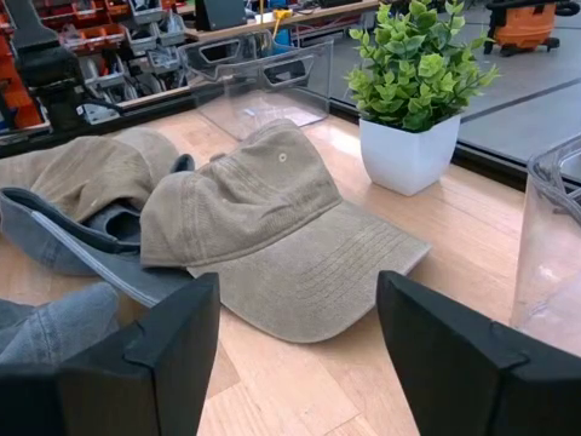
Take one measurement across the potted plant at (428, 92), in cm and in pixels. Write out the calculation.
Actual size ≈ 11.1 cm
Edge pixels: (358, 107), (491, 80)
Apparent size = √((491 - 358)² + (107 - 80)²) = 136 px
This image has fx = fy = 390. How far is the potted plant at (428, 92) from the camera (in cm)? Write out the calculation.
Distance = focal length × actual size / apparent size = 390 × 11.1 / 136 = 31.8 cm
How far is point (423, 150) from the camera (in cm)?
33.9
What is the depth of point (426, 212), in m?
0.349
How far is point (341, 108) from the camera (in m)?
0.566
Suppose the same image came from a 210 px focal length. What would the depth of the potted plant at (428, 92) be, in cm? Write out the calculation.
Distance = focal length × actual size / apparent size = 210 × 11.1 / 136 = 17.1 cm
